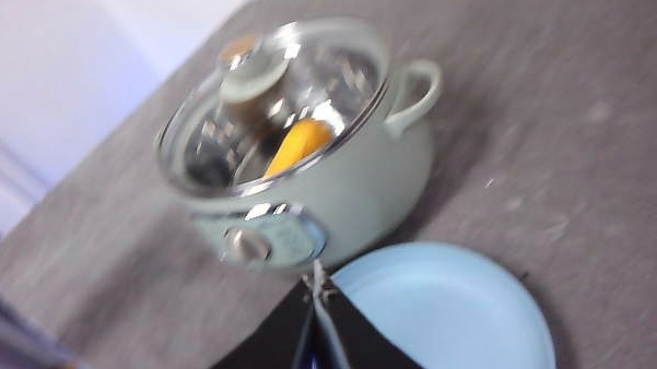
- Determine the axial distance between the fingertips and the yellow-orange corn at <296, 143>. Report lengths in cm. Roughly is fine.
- approx. 35 cm
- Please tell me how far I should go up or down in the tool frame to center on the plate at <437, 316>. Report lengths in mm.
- down: 155 mm
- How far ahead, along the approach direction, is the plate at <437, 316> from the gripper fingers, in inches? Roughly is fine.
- approx. 8 in
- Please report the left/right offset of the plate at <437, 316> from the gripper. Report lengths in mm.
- right: 95 mm
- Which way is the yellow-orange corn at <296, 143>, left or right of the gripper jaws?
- left
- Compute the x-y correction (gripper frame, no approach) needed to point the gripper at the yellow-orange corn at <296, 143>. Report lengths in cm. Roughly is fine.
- left: 2 cm, down: 6 cm
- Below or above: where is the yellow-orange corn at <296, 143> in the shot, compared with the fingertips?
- above
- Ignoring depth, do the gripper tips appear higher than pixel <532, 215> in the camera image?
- no
